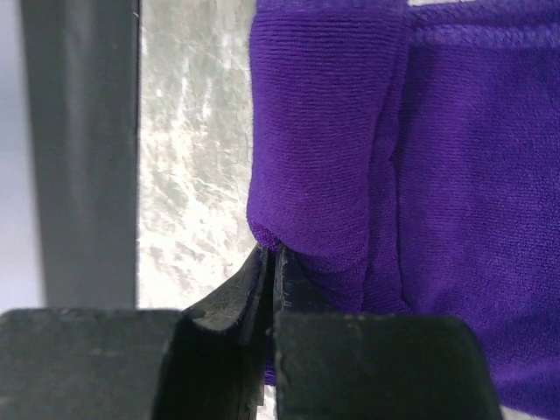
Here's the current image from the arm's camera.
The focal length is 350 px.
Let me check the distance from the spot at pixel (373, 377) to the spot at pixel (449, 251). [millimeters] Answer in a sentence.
In the real scene, the spot at pixel (373, 377) and the spot at pixel (449, 251) are separated by 117 mm, point to point.
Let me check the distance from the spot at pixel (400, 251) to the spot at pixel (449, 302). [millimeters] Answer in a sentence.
In the real scene, the spot at pixel (400, 251) and the spot at pixel (449, 302) are separated by 27 mm, point to point.
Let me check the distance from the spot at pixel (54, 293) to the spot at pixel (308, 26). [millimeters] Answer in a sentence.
In the real scene, the spot at pixel (54, 293) and the spot at pixel (308, 26) are separated by 311 mm, point to point.
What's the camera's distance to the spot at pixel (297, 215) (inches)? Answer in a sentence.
In camera coordinates, the spot at pixel (297, 215) has a depth of 5 in.
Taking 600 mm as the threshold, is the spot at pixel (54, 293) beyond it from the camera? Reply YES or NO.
NO
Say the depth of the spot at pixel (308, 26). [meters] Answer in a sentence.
The camera is separated from the spot at pixel (308, 26) by 0.10 m.
